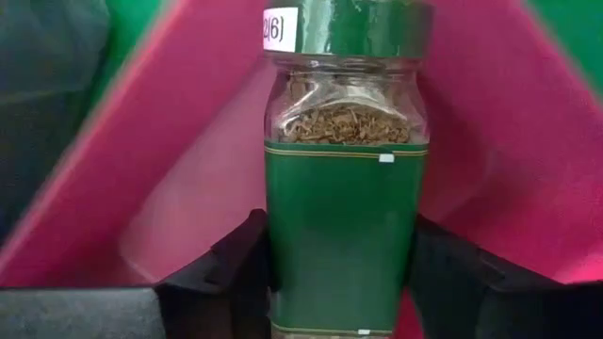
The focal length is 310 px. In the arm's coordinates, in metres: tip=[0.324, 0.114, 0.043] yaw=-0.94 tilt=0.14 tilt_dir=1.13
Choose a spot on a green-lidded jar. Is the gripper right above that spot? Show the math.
Green-lidded jar: pixel (344, 169)
Going straight down, the gripper lands at: (332, 225)
Offset right in the image ≈ 0.002 m
Offset up in the image ≈ 0.027 m
Image right, in the arm's axes = (cos(yaw), sin(yaw)) = (cos(-0.94), sin(-0.94)) = (0.590, -0.808)
Image up, in the arm's axes = (-sin(yaw), cos(yaw)) = (0.808, 0.590)
Move = offset right · image right + offset up · image up = 0.002 · (0.590, -0.808) + 0.027 · (0.808, 0.590) = (0.023, 0.014) m
Goal = tip + move = (0.324, 0.114) + (0.023, 0.014) = (0.347, 0.128) m
Length of the move = √(0.023² + 0.014²) = 0.027 m
Lined up (within 0.02 m)? 0.027 ≥ 0.02, so no
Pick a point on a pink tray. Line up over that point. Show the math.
Pink tray: pixel (170, 179)
Going straight down, the gripper lands at: (332, 225)
Offset right in the image ≈ -0.076 m
Offset up in the image ≈ 0.008 m
Image right, in the arm's axes = (cos(yaw), sin(yaw)) = (cos(-0.94), sin(-0.94)) = (0.590, -0.808)
Image up, in the arm's axes = (-sin(yaw), cos(yaw)) = (0.808, 0.590)
Move = offset right · image right + offset up · image up = -0.076 · (0.590, -0.808) + 0.008 · (0.808, 0.590) = (-0.038, 0.066) m
Goal = tip + move = (0.324, 0.114) + (-0.038, 0.066) = (0.286, 0.180) m
Length of the move = √((-0.038)² + 0.066²) = 0.076 m
Lined up before moving (within 0.02 m)? 0.076 ≥ 0.02, so no
